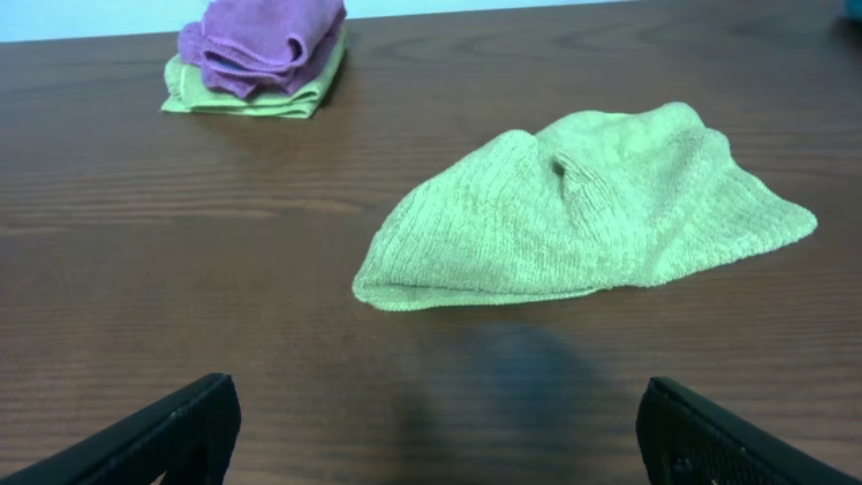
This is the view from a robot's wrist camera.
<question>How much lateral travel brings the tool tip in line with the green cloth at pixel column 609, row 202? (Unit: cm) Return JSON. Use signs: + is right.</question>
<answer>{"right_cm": 11.0}</answer>
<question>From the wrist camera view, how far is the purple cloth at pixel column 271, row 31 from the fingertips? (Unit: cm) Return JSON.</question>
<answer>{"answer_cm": 36.6}</answer>
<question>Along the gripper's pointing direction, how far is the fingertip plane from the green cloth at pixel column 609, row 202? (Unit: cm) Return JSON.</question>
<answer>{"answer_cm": 18.3}</answer>
